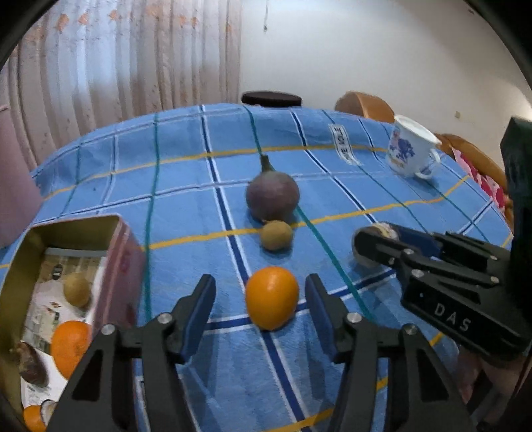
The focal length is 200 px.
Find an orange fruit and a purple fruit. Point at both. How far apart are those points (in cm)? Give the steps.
Orange fruit: pixel (272, 290), depth ~ 11.2 cm
Purple fruit: pixel (272, 195), depth ~ 16.7 cm
Difference in the image plane ~ 6.2 cm
Depth difference = 16.7 - 11.2 = 5.5 cm
Total distance = sqrt(difference in the image plane**2 + depth difference**2) = sqrt(6.2**2 + 5.5**2) = 8.3 cm
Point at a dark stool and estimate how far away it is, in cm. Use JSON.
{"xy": [270, 99], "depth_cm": 161.3}
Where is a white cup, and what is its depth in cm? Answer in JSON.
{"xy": [411, 146], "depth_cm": 25.8}
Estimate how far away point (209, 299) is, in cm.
10.6
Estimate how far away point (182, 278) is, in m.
0.143
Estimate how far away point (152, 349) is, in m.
0.056
